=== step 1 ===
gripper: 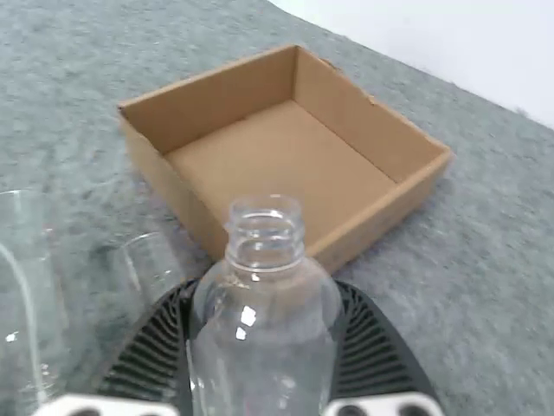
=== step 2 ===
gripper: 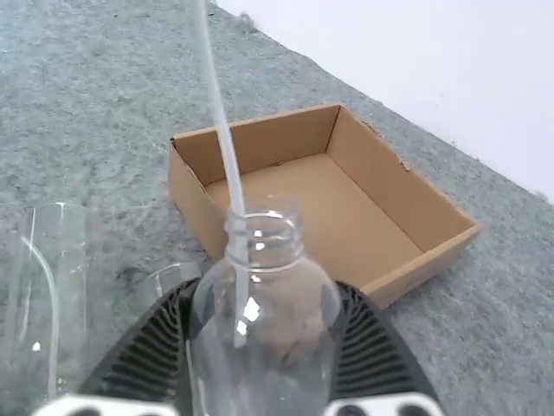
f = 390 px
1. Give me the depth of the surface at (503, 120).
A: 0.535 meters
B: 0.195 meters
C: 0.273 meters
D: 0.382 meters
D: 0.382 meters
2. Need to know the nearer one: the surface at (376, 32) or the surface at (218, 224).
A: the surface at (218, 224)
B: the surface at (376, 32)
A: the surface at (218, 224)
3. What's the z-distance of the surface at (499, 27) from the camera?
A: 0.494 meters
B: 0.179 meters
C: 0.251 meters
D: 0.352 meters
D: 0.352 meters
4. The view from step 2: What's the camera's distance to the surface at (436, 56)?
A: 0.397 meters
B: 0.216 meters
A: 0.397 meters
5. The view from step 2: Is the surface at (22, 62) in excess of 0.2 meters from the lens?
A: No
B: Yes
B: Yes
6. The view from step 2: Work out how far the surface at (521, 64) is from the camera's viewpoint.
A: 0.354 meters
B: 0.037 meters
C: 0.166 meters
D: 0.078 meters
A: 0.354 meters
